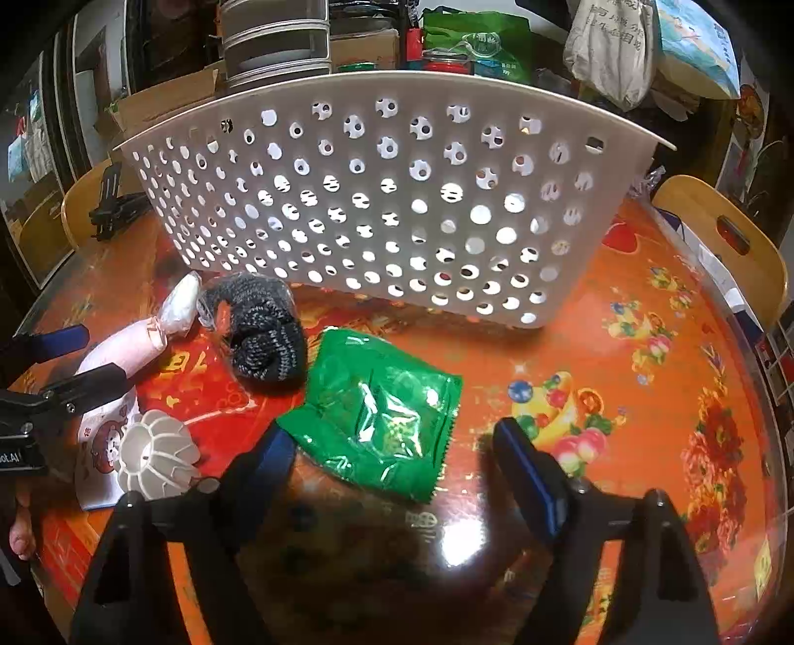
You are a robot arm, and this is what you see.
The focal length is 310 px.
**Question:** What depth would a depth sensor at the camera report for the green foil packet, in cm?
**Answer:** 11.7 centimetres.

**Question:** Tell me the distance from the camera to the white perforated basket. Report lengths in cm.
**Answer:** 10.7 centimetres.

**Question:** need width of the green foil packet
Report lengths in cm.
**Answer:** 6.5 centimetres.

